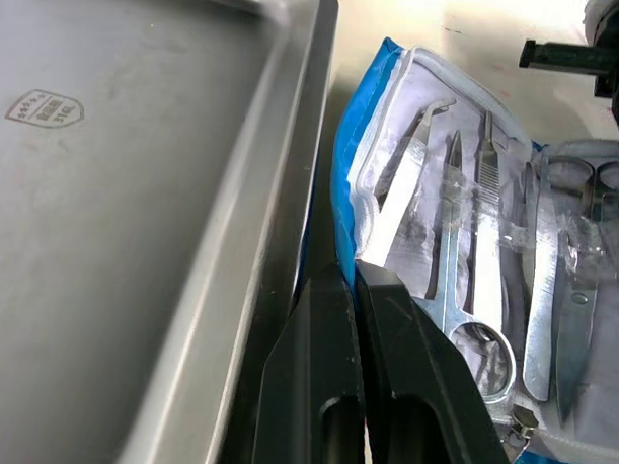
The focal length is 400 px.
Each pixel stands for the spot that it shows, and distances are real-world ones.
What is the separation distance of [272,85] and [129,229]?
0.103 meters

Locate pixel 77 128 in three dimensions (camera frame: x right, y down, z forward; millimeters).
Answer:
(-92, -41, 158)

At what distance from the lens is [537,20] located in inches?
13.54

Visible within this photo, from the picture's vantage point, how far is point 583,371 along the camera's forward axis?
11.4 centimetres

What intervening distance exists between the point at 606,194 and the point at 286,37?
0.573 ft

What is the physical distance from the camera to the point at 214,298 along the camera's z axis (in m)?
0.116

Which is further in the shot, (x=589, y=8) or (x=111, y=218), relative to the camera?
(x=589, y=8)

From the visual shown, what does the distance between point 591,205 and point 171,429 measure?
0.571 feet

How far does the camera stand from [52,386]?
9.6 centimetres

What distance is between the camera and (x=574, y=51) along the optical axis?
0.209 metres

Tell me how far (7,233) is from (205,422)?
0.284 feet

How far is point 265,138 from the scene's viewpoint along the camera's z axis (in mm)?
168

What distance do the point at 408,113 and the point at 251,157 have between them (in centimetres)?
6.6

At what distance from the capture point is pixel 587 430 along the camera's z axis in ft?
0.343

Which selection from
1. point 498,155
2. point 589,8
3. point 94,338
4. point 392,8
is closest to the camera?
point 94,338

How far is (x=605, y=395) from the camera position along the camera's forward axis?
109 mm

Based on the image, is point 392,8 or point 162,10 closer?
point 162,10

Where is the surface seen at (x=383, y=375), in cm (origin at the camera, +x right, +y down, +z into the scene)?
(1.1, 2.2, 6.1)

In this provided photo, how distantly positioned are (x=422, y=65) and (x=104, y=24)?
0.549ft

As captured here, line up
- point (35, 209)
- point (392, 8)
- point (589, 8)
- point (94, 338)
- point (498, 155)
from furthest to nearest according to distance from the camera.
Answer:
point (392, 8) > point (589, 8) > point (498, 155) > point (35, 209) > point (94, 338)

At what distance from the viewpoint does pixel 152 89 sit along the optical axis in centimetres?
18.2

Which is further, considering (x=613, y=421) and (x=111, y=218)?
(x=111, y=218)

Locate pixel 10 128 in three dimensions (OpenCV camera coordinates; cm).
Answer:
(-11.5, -4.0, 15.2)
